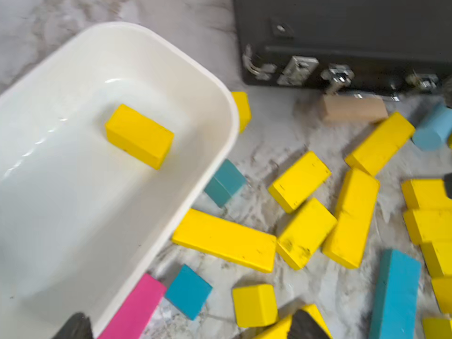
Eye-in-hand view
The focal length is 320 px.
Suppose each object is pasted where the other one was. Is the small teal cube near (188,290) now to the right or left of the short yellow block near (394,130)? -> right
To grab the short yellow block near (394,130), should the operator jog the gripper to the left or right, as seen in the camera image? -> right
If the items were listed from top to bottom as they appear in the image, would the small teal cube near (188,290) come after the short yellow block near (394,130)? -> yes
